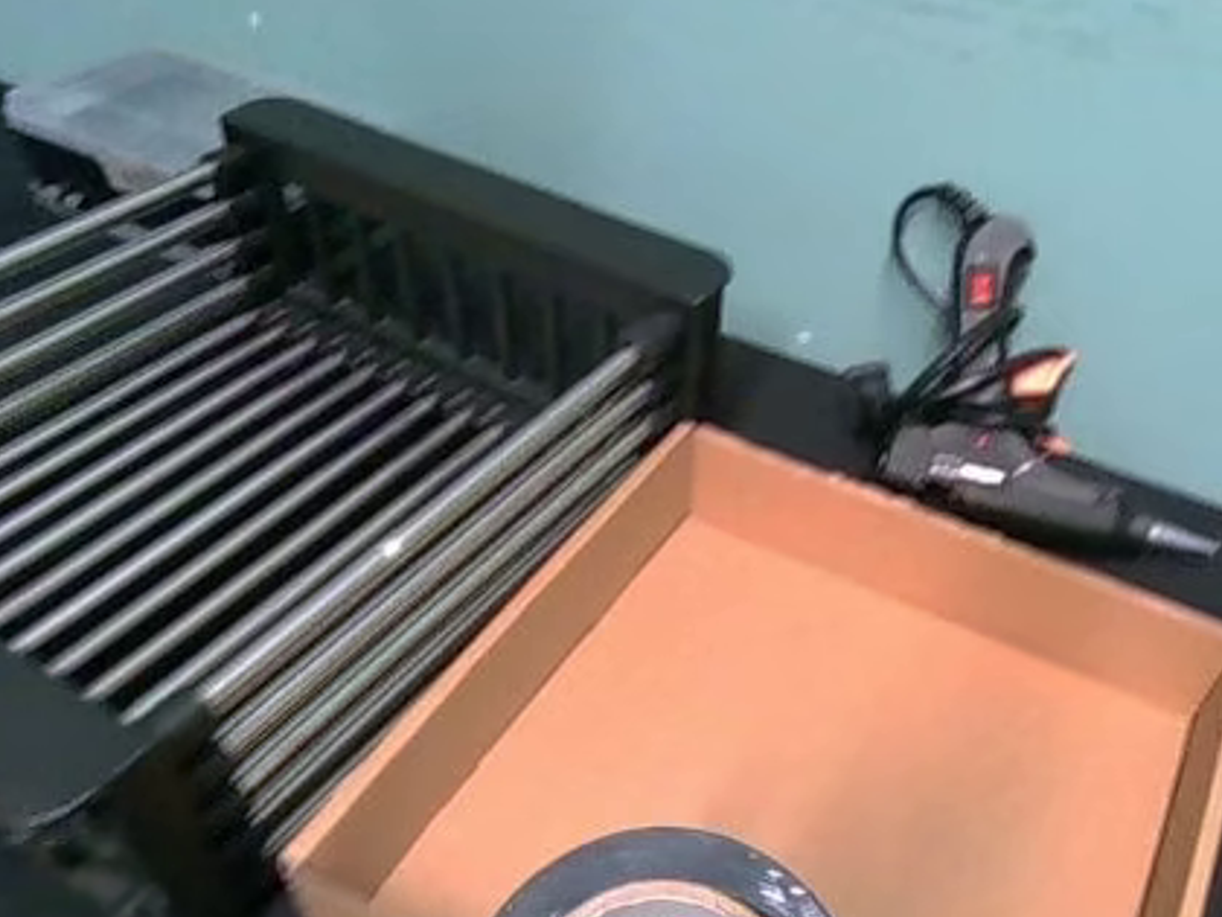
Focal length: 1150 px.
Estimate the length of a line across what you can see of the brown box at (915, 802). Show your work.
Physical span ≈ 20.6 cm
Opposite edges: (437, 683), (1208, 876)
Span in the image = √((1208 − 437)² + (876 − 683)²) = 795 px
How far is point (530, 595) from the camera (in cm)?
33.3
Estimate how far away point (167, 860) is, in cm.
25.1
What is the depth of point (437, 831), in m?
0.322
